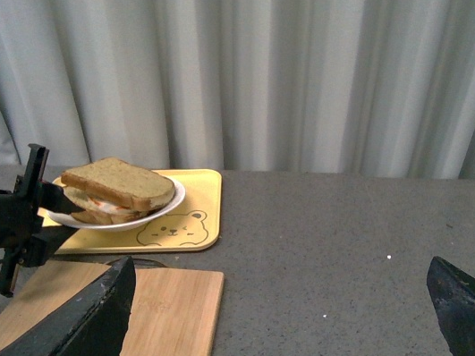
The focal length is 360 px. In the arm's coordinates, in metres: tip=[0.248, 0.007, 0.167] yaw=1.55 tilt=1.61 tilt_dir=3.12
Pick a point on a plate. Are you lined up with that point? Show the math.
Plate: at (60, 217)
Where the gripper would land if lowered vertically: below the image
Offset right in the image ≈ -0.256 m
Offset up in the image ≈ 0.314 m
Image right, in the arm's axes = (cos(yaw), sin(yaw)) = (cos(1.55), sin(1.55)) = (0.021, 1.000)
Image up, in the arm's axes = (-sin(yaw), cos(yaw)) = (-1.000, 0.021)
Move = offset right × image right + offset up × image up = -0.256 × (0.021, 1.000) + 0.314 × (-1.000, 0.021) = (-0.319, -0.249) m
New position = tip + move = (0.248, 0.007) + (-0.319, -0.249) = (-0.071, -0.242) m
Distance to move = √((-0.319)² + (-0.249)²) = 0.405 m
Lined up (within 0.02 m)? 0.405 ≥ 0.02, so no
